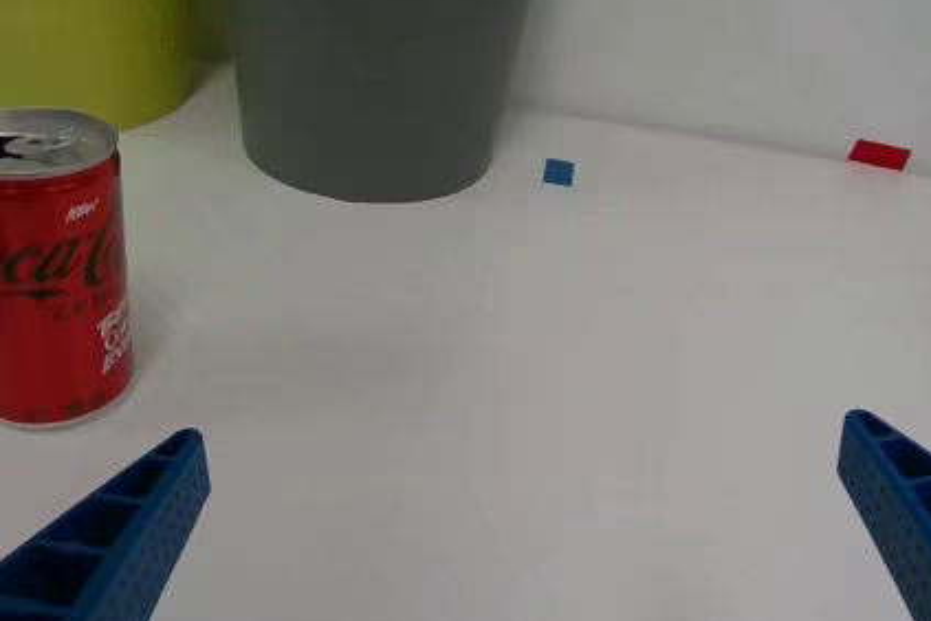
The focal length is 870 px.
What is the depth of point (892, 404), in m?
0.398
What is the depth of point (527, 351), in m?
0.392
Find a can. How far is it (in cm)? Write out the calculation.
Pixel: (64, 289)
Edges: (66, 111), (66, 421)
Apparent span = 421 − 111 = 310 px
True span ≈ 10.9 cm
Distance = focal length × true span ÷ apparent span = 870 × 10.9 ÷ 310 = 30.6 cm
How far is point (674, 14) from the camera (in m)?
0.628
